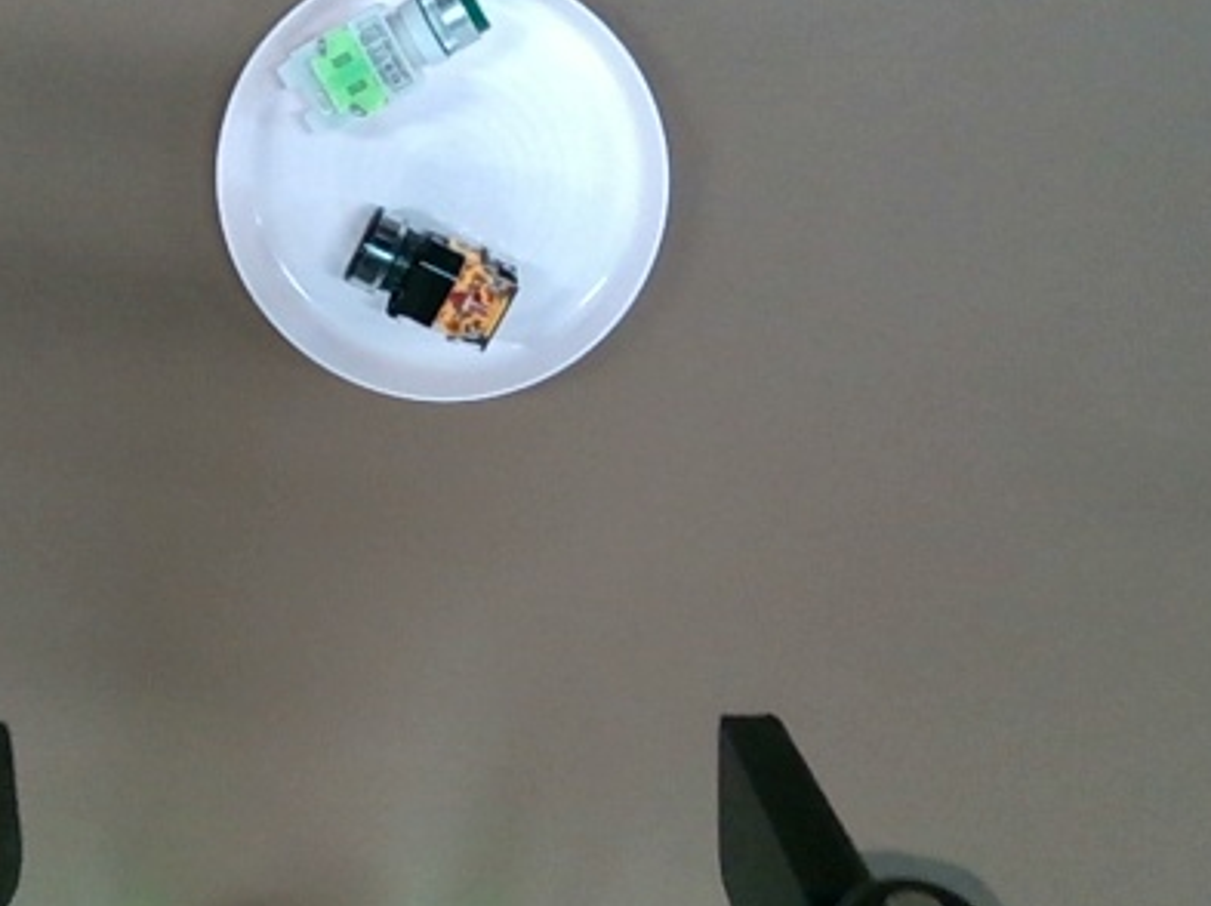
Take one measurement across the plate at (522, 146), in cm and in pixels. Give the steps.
Physical span ≈ 18.4 cm
Edge pixels: (217, 178), (667, 178)
Span in pixels = 667 − 217 = 450 px
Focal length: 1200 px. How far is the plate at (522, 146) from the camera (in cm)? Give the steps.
Distance from the camera = focal length × physical span ÷ span in pixels = 1200 × 18.4 ÷ 450 = 49.1 cm
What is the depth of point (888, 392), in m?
0.52
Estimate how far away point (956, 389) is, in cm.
51.6
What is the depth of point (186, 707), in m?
0.59
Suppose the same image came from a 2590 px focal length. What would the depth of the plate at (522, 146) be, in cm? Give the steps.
Distance from the camera = focal length × physical span ÷ span in pixels = 2590 × 18.4 ÷ 450 = 105.9 cm
